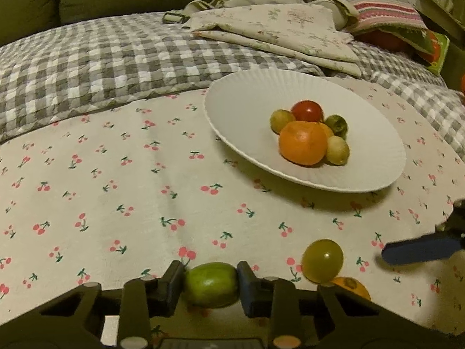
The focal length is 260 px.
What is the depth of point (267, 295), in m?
0.108
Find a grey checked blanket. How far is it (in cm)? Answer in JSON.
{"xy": [74, 66], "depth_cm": 26.9}
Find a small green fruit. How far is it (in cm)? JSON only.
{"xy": [211, 284], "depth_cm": 13.9}
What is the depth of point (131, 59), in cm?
29.1
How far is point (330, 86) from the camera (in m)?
0.282
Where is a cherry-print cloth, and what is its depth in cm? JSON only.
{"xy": [74, 188], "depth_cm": 20.9}
